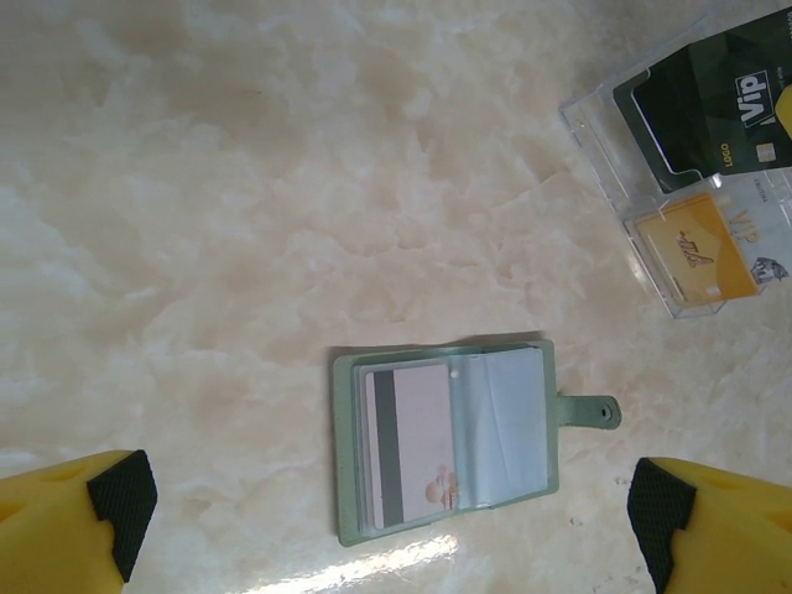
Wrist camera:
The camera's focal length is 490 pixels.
The open card holder @ (514, 427) is approximately 104 millimeters in width.
The depth of the open card holder @ (514, 427) is 311 millimeters.
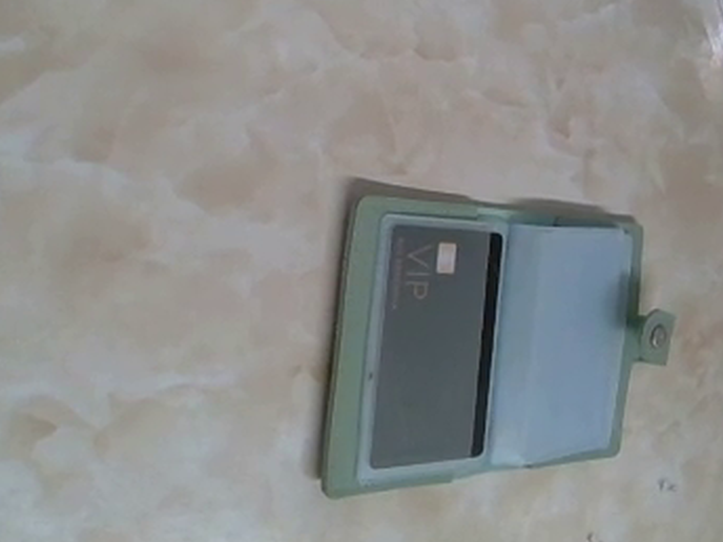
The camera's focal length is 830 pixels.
The depth of the dark card @ (438, 343) is 301 millimeters.
